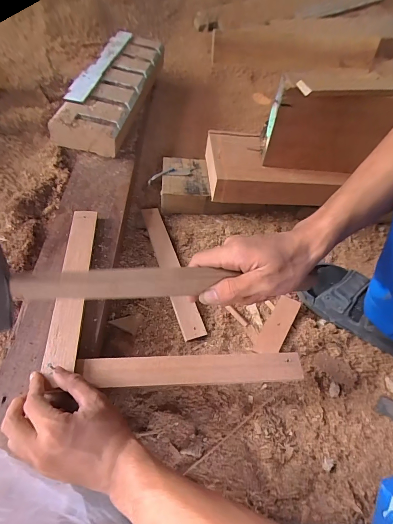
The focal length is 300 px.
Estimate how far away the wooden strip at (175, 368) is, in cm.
39.4
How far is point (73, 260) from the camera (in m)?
0.440
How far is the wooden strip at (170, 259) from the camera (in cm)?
55.7
